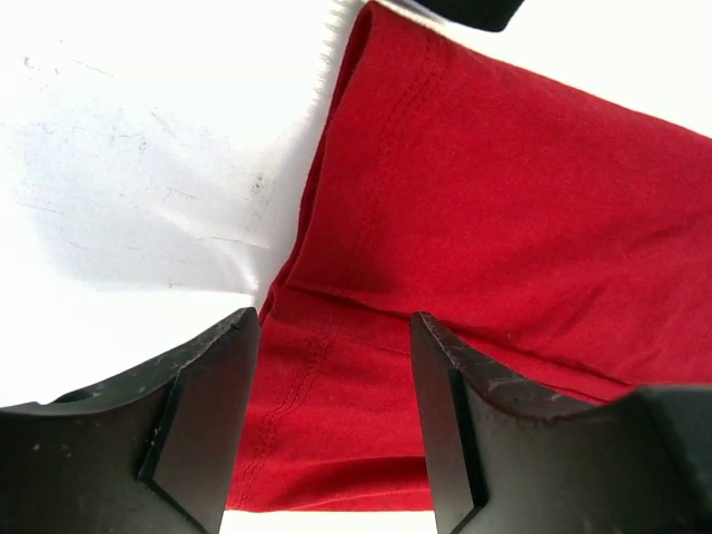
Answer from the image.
Depth comparison of the point at (89,439) and the red shirt near (490,189): the farther is the red shirt near (490,189).
The point at (466,507) sits 7.7 cm from the camera.
In the real scene, the point at (466,507) and the point at (656,199) are separated by 16.3 cm, point to point.
